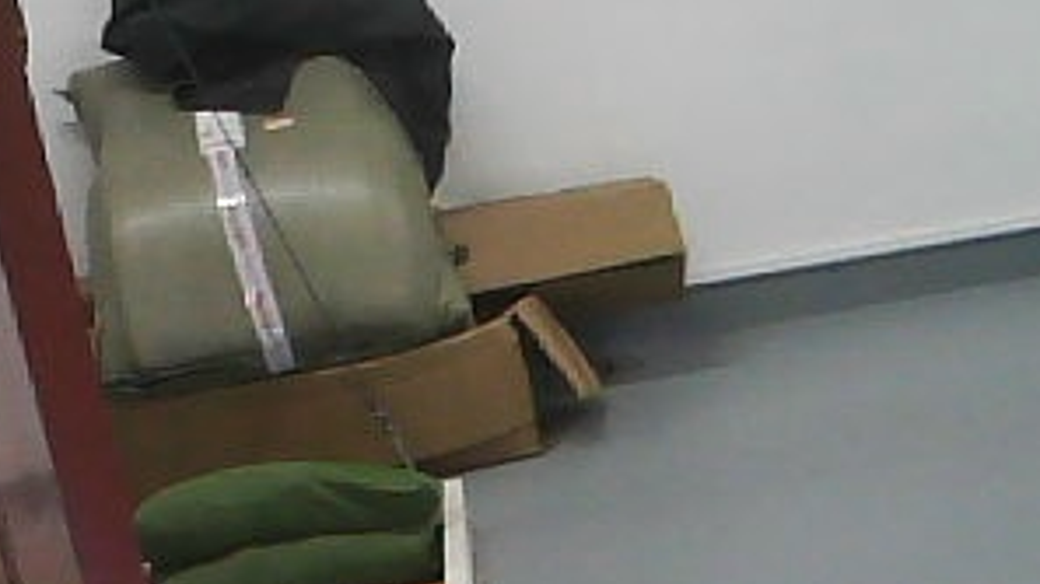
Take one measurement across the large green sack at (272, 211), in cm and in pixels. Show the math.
Physical size ~ 56.9 cm
Edge pixels: (88, 230), (426, 197)
Size in the image = sqrt((426 - 88)**2 + (230 - 197)**2) = 340 px
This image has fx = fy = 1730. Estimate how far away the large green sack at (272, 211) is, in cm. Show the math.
Distance = focal length * physical size / size in the image = 1730 * 56.9 / 340 = 289.5 cm
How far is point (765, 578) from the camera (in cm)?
243.7
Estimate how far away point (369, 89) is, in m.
3.125
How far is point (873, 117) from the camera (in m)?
3.517
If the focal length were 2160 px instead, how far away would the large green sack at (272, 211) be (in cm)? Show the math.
Distance = focal length * physical size / size in the image = 2160 * 56.9 / 340 = 361.5 cm
